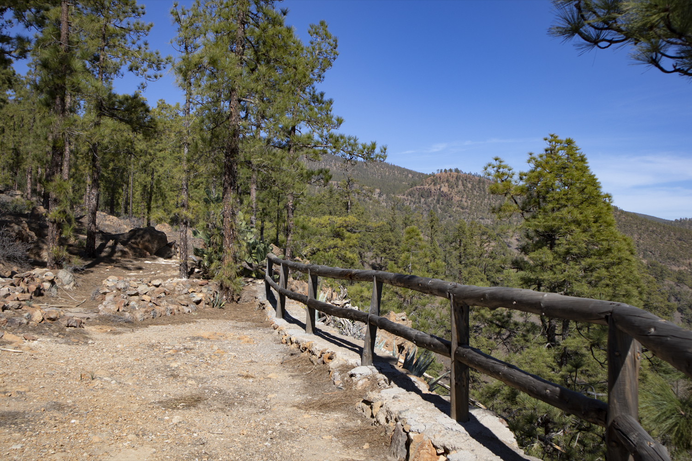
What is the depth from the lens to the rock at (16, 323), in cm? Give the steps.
Edges: (7, 322), (27, 322)
Physical size across the view: about 27.7 cm
Size in pixels = 27 - 7 = 20 px
Focal length: about 380 px
Depth = focal length * physical size / size in pixels = 380 * 27.7 / 20 = 526.3 cm
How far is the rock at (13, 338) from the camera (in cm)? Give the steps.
Edges: (2, 335), (23, 341)
Physical size across the view: about 25.2 cm
Size in pixels = sqrt((23 - 2)^2 + (341 - 335)^2) = 22 px
Depth = focal length * physical size / size in pixels = 380 * 25.2 / 22 = 435.3 cm
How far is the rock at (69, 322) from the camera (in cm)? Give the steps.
Edges: (56, 321), (82, 322)
Physical size across the view: about 37.8 cm
Size in pixels = sqrt((82 - 56)^2 + (322 - 321)^2) = 26 px
Depth = focal length * physical size / size in pixels = 380 * 37.8 / 26 = 552.5 cm
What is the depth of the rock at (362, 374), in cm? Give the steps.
Edges: (348, 377), (374, 366)
Physical size across the view: about 29.5 cm
Size in pixels = sqrt((374 - 348)^2 + (377 - 366)^2) = 28 px
Depth = focal length * physical size / size in pixels = 380 * 29.5 / 28 = 400.4 cm
